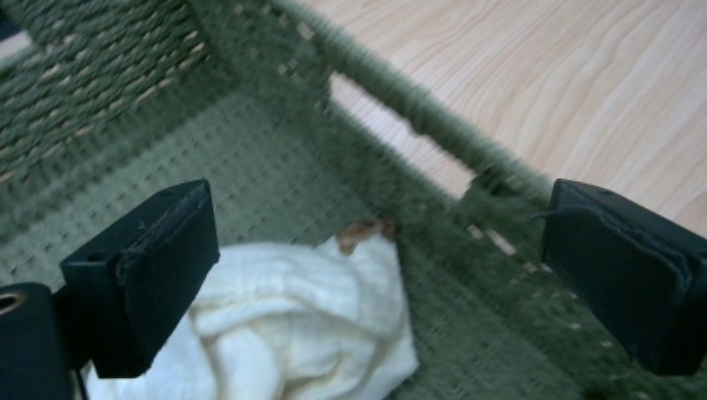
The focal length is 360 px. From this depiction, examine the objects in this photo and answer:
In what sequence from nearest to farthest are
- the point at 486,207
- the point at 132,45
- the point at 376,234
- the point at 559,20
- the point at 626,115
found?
the point at 486,207 < the point at 376,234 < the point at 132,45 < the point at 626,115 < the point at 559,20

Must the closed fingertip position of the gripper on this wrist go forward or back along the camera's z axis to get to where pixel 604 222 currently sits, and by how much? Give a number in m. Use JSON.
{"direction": "back", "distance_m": 0.039}

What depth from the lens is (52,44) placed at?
20.6 cm

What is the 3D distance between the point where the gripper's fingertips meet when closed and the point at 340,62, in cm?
6.8

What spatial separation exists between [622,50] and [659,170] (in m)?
0.117

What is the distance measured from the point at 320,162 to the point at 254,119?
62 mm

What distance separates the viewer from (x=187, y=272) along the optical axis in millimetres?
81

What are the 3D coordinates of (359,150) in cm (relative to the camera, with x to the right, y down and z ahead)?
(0.4, -2.5, 19.0)

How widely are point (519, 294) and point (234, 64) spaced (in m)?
0.225

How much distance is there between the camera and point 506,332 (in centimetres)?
19.7

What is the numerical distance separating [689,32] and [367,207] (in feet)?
1.076

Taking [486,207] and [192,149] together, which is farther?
[192,149]

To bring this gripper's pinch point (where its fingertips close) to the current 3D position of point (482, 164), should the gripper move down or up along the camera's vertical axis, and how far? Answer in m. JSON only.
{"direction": "up", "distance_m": 0.019}

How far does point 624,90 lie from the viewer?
11.07 inches

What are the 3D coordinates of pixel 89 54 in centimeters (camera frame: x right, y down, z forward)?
(-16.2, -9.0, 22.1)

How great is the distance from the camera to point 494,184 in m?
0.125

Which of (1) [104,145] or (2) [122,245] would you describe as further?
(1) [104,145]

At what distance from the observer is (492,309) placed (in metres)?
0.200

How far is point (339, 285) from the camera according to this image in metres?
0.172

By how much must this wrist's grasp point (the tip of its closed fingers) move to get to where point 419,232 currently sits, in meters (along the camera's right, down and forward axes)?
(0.027, 0.012, 0.092)

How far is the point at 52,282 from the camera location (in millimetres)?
210

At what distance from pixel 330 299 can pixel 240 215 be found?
0.093 m

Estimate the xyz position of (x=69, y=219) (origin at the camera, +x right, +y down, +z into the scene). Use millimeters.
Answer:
(-179, 13, 227)

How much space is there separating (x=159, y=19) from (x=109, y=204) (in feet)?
0.413

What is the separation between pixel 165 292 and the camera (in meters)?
0.072

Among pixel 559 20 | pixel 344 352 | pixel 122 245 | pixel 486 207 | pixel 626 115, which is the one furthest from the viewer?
pixel 559 20

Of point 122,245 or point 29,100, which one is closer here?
point 122,245
